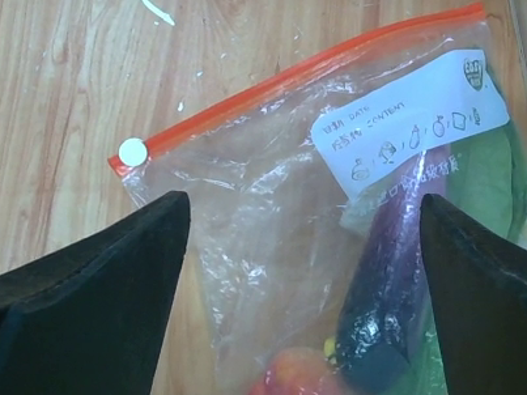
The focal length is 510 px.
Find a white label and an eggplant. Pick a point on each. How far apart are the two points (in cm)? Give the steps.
White label: at (449, 101), depth ~ 28.9 cm
Eggplant: at (385, 313), depth ~ 26.1 cm
Difference across the image ~ 11.8 cm
Depth difference = 28.9 - 26.1 = 2.8 cm
Total distance = sqrt(difference across the image**2 + depth difference**2) = sqrt(11.8**2 + 2.8**2) = 12.1 cm
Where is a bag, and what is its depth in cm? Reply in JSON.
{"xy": [306, 173], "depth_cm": 35.4}
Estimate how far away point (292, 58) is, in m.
0.37
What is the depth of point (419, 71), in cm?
29.7
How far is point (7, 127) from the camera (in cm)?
31.9
